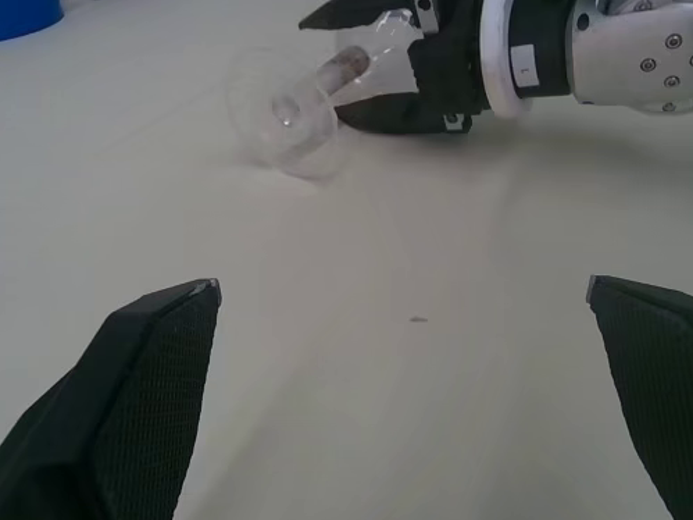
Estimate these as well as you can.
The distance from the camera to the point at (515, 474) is 6 in.
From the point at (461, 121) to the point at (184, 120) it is 7 in.
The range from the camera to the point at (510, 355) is 7 in.
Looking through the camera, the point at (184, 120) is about 13 in away.
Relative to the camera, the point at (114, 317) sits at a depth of 3 in.
